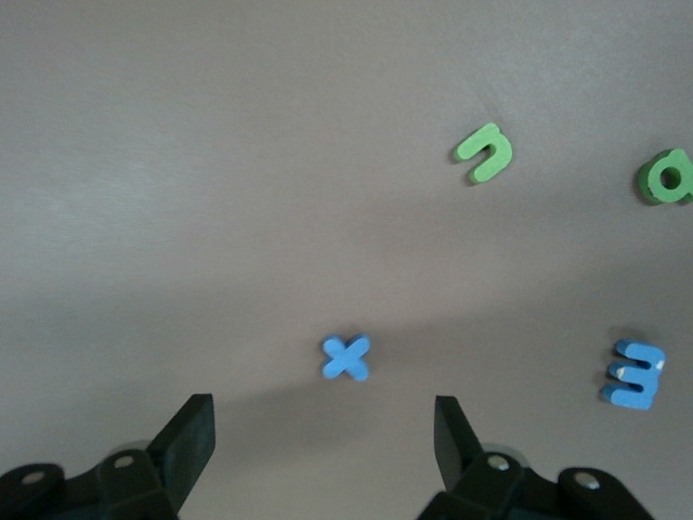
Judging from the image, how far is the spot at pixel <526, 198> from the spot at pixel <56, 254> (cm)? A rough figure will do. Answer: about 25 cm
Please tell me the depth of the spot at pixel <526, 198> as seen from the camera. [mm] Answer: about 221 mm
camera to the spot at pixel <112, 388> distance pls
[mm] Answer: about 233 mm
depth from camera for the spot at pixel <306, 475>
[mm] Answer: about 243 mm
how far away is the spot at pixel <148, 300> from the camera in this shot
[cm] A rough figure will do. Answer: about 23 cm
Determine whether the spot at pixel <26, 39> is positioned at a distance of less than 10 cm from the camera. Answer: nope
